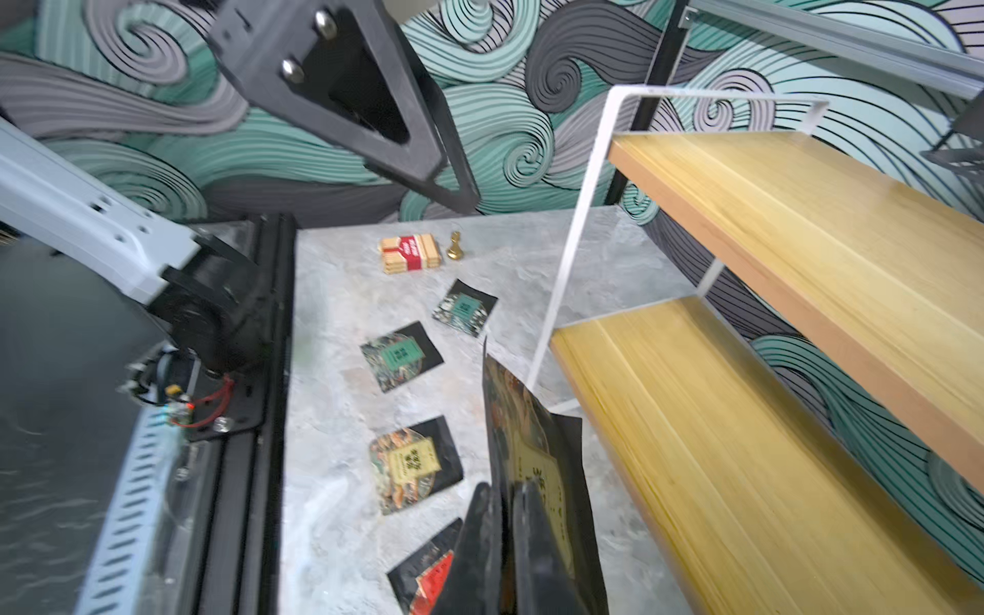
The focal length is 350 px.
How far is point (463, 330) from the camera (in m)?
0.51
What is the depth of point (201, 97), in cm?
49.4
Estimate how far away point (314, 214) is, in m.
0.66
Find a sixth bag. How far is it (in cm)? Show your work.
Position in the image: (465, 308)
Edges: (444, 297), (487, 319)
Size in pixels = sqrt((487 - 444)^2 + (319 - 297)^2) = 48 px
Actual size: about 7.6 cm
Depth = focal length * actual size / size in pixels = 350 * 7.6 / 48 = 55.4 cm
